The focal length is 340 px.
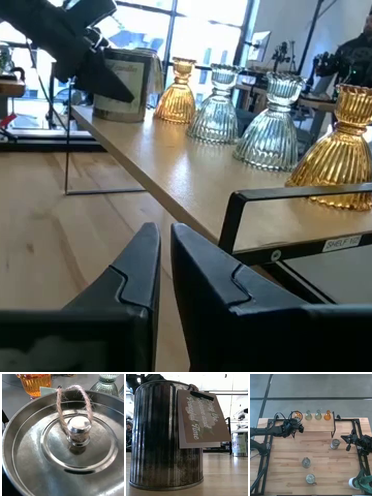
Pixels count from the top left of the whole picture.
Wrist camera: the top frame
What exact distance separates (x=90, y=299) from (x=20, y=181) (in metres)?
0.56

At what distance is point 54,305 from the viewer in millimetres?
314

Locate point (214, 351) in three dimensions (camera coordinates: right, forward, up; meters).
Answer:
(0.006, 0.069, -0.034)

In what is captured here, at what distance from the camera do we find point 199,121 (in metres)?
0.44

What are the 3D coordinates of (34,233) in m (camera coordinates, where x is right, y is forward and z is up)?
(-0.197, 0.416, -0.063)

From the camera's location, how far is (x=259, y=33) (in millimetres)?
4170

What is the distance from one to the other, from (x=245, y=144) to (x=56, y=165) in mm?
432

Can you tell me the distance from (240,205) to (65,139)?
0.68 meters

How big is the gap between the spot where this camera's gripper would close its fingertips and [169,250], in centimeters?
34.7

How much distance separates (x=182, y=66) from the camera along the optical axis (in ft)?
1.63

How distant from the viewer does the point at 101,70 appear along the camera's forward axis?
40.6cm

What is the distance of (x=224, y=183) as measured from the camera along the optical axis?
0.29 m

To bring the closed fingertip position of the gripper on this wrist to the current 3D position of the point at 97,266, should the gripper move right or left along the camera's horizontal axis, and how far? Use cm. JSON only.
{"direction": "left", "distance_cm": 9.9}

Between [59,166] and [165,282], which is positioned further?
[59,166]

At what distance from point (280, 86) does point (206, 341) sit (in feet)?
1.03

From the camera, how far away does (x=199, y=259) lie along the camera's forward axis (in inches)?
3.13

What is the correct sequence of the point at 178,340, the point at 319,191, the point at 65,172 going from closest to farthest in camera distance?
the point at 319,191
the point at 178,340
the point at 65,172

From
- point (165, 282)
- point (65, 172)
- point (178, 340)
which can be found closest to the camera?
point (178, 340)

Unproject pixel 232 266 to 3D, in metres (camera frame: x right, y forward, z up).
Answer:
(0.010, 0.076, -0.018)

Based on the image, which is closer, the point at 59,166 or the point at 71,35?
the point at 71,35

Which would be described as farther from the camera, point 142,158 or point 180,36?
point 180,36

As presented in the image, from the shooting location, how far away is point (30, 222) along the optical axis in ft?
1.44

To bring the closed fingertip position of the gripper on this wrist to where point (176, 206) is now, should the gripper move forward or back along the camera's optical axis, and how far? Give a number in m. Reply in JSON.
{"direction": "forward", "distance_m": 0.126}

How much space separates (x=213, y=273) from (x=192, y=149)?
1.024ft

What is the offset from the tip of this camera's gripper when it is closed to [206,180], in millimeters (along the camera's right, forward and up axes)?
(21, 181, 23)

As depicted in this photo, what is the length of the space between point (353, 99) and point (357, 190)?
6.9 centimetres

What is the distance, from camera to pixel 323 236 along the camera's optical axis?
229mm
